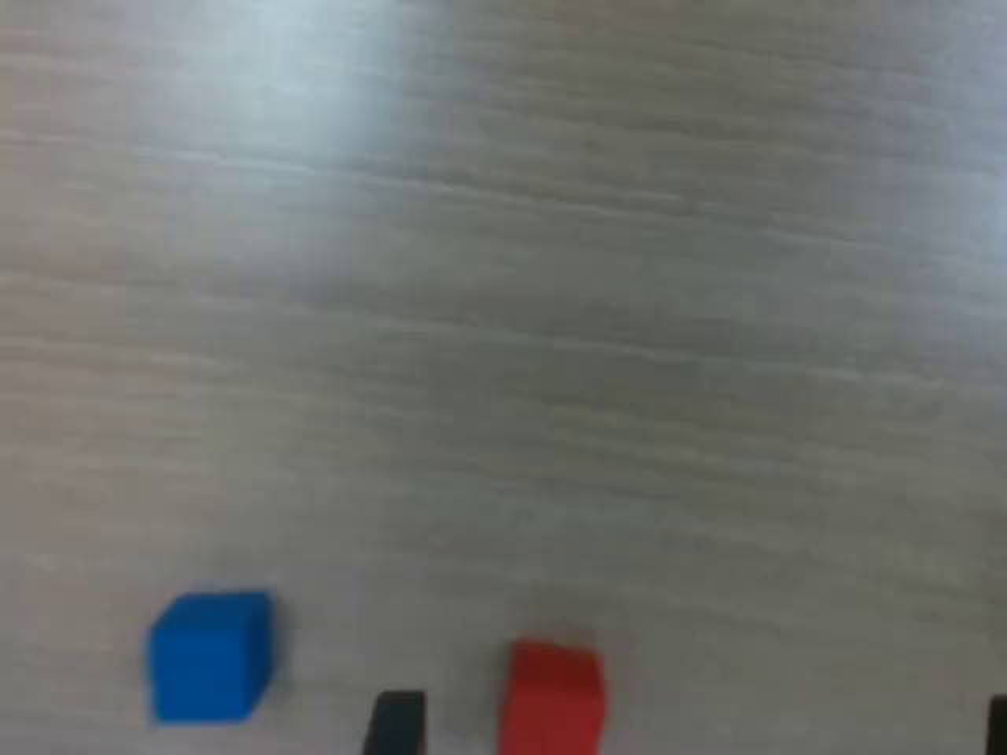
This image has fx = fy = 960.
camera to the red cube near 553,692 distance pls roughly 9.8 inches
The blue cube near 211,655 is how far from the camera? roughly 9.7 inches
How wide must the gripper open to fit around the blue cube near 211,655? roughly 1.5 inches
